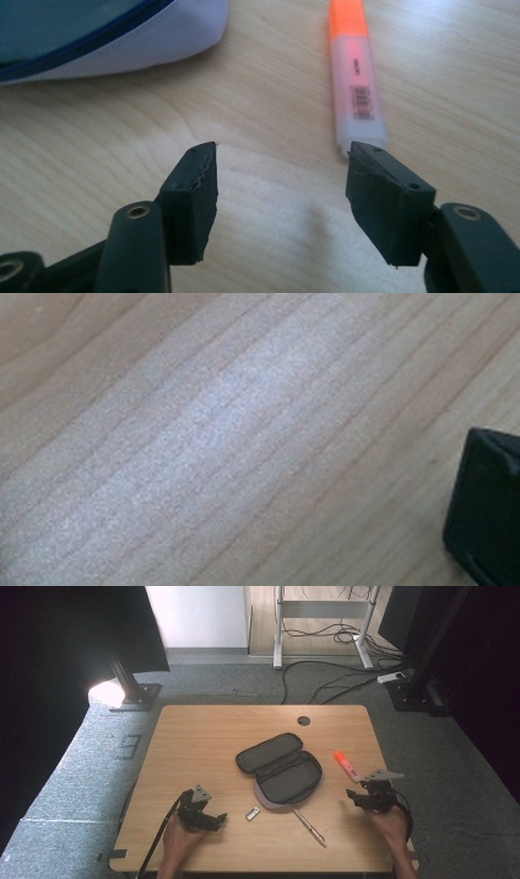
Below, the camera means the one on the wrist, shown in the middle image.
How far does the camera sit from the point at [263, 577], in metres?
0.095 metres
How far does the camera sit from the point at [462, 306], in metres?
0.130 metres
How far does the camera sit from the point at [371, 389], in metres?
0.116 metres
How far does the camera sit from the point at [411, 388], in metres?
0.118 metres
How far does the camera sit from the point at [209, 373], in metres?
0.111 metres
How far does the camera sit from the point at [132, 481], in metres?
0.098 metres
